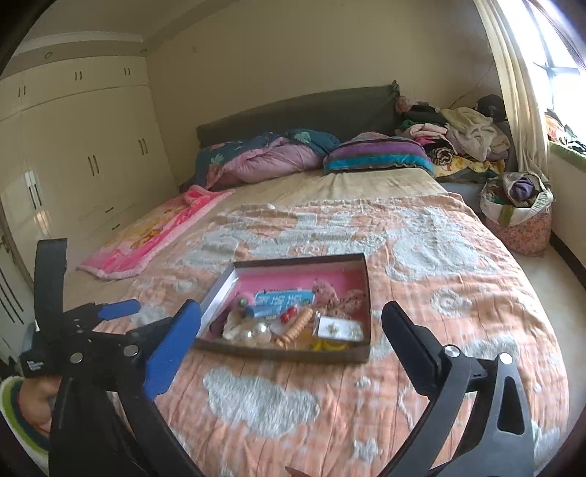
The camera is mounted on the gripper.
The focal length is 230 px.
[request] depth of the spot at (389, 383)
Roughly is fine.
[reply] Roughly 0.2 meters
[request] Would you say the spot at (248, 127) or the spot at (418, 233) is farther from the camera?
[reply] The spot at (248, 127)
[request] Identify the one closer to the camera: the spot at (155, 186) or the spot at (288, 321).
[reply] The spot at (288, 321)
[request] How far from the camera would you say the spot at (162, 80) is? Roughly is fine.
[reply] Roughly 2.1 meters
[request] the camera and the spot at (110, 164) more than 4 meters apart? True or false?
[reply] False
[request] What is the true 3D distance from the spot at (418, 233) to the spot at (162, 80)? Roughly is fine.
[reply] Roughly 3.4 meters
